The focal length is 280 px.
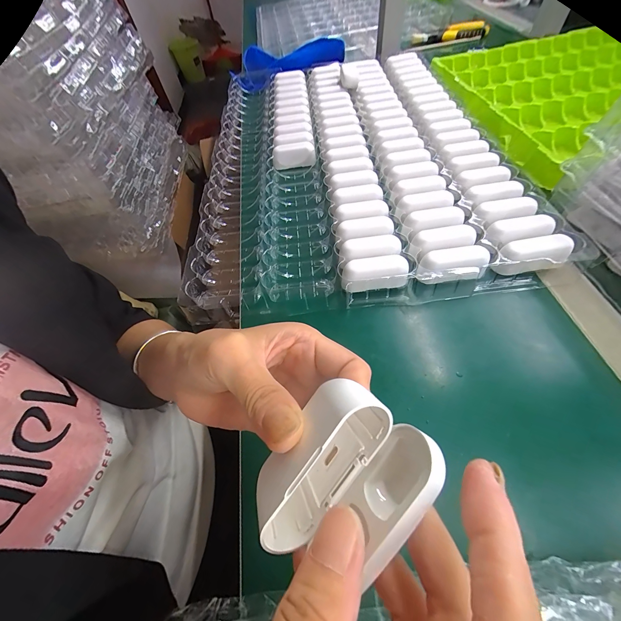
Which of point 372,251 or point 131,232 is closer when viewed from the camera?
point 372,251

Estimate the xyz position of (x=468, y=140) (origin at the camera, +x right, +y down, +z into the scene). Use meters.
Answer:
(0.204, -0.220, 0.358)

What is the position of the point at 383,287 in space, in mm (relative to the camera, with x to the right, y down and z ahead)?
(72, -23, 271)

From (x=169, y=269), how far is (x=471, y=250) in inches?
37.35

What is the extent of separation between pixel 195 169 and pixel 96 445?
57.11 inches

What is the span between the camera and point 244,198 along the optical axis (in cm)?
38.9

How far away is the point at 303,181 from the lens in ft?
1.295

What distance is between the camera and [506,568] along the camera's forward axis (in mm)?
70

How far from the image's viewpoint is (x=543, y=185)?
1.056ft

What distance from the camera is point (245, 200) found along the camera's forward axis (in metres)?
0.387

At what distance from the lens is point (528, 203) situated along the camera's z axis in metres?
0.284

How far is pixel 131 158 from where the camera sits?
73.5 cm

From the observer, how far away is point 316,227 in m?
0.338

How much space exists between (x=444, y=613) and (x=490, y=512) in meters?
0.037

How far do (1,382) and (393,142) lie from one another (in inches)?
17.76

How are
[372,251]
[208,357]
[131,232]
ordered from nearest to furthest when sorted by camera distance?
[208,357] < [372,251] < [131,232]

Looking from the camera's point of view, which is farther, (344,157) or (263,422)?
(344,157)

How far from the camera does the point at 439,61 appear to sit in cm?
51.0

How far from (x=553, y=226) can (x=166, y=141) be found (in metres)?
1.174

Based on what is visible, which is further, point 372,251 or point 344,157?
point 344,157

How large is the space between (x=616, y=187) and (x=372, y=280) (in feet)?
0.792

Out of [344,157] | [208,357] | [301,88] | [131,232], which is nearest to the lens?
[208,357]

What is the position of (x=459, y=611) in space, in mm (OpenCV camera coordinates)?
(45, 91, 83)
